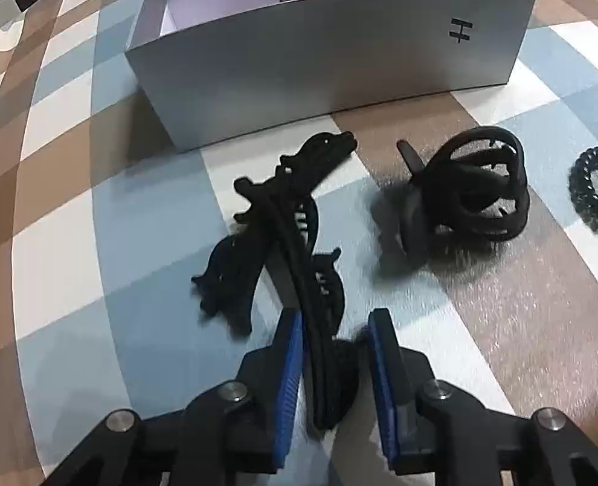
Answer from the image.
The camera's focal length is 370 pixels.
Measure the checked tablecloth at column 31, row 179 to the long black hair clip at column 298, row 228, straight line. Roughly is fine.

18 cm

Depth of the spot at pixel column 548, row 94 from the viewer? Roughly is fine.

16 cm

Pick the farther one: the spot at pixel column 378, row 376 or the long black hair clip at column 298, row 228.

the long black hair clip at column 298, row 228

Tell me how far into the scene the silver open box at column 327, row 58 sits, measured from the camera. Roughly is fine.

14 cm

